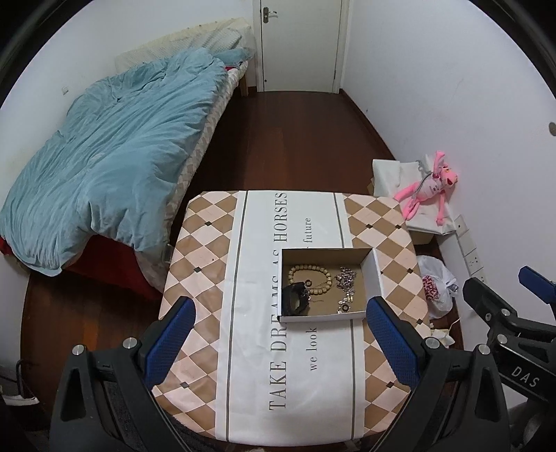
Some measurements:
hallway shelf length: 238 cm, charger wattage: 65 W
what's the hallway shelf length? The hallway shelf is 238 cm long.
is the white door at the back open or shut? Shut
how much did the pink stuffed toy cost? The photo can't tell me what the toy cost.
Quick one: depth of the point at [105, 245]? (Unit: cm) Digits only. 44.0
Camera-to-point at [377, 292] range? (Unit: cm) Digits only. 34.4
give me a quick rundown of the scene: It's a fisheye view of a bedroom, with a table in the middle that has a checkered pattern and printed lettering, and an open box of small items on it. A bed with blue bedding is on the left, and a pink stuffed toy and a plastic bag are on the right. Black gripper parts show at the bottom and right edges, and there's a white door at the back.
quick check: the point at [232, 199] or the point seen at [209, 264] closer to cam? point seen at [209, 264]
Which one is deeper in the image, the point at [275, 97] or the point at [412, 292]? point at [275, 97]
